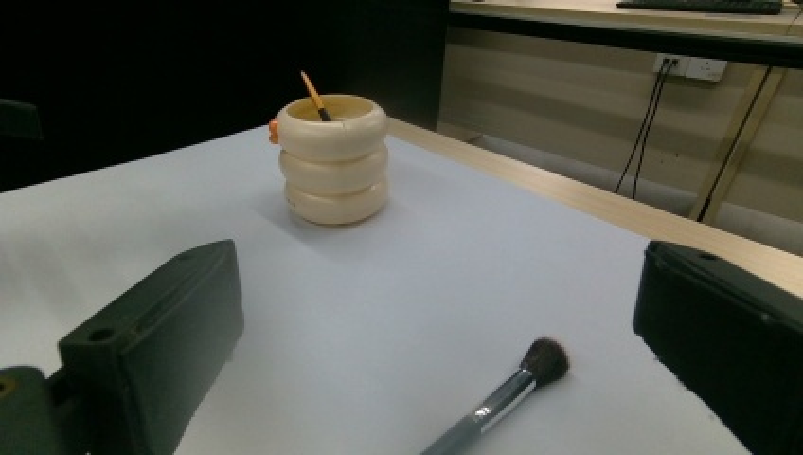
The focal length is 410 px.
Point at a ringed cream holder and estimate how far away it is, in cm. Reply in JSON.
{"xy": [332, 156], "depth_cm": 34.0}
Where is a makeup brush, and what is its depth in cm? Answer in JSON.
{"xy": [544, 363], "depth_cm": 23.9}
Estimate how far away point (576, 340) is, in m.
0.270
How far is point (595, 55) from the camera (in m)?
1.317
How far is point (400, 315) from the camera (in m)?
0.289
